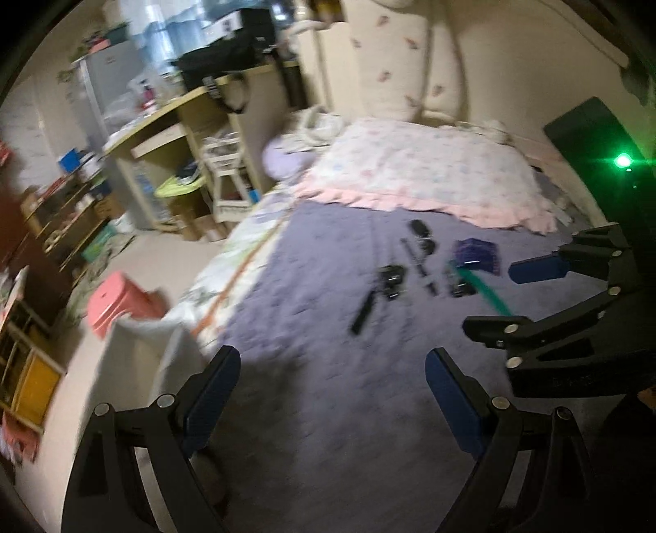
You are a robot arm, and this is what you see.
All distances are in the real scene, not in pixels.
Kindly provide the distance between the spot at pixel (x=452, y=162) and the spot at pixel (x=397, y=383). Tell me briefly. Just about 52.0 cm.
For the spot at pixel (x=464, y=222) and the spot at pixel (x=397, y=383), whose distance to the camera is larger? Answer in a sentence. I think the spot at pixel (x=464, y=222).
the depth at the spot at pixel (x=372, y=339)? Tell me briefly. Looks like 34.2 cm.
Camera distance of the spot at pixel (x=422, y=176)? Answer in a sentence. The camera is 52.2 cm from the spot at pixel (x=422, y=176).
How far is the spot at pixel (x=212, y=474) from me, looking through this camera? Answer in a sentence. Its depth is about 22.2 cm.
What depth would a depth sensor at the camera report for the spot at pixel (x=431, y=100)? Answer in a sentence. The depth is 58.6 cm.
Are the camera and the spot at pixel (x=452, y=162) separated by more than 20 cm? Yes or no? Yes
